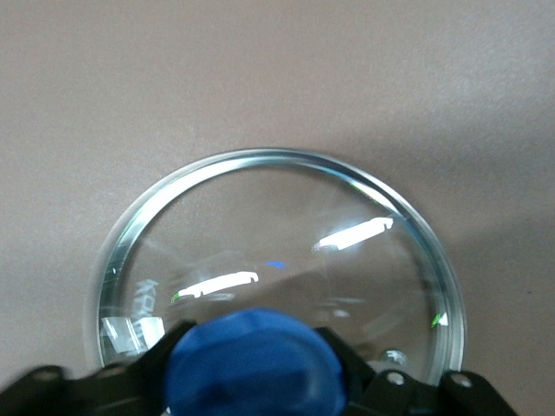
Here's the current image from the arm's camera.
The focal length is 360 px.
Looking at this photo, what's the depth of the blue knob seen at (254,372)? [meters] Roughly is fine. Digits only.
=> 0.12
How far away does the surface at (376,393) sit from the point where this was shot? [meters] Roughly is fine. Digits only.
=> 0.10
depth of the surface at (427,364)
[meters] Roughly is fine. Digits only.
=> 0.17
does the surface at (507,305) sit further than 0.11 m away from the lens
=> yes
